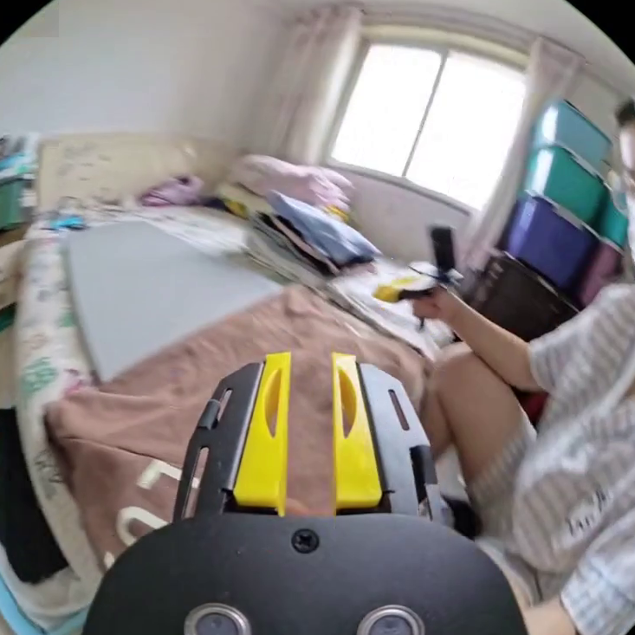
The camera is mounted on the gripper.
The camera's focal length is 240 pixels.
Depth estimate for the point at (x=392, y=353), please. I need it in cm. 60.9 centimeters from the camera.
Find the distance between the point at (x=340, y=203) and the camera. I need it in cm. Around 183.8 centimeters.
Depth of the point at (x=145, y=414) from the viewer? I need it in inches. Estimated at 11.0 inches.
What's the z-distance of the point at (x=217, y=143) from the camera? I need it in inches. 86.1 inches or so.
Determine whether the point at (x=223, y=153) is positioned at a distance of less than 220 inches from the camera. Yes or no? Yes.
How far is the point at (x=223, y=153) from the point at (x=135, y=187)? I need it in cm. approx 106.0 centimeters
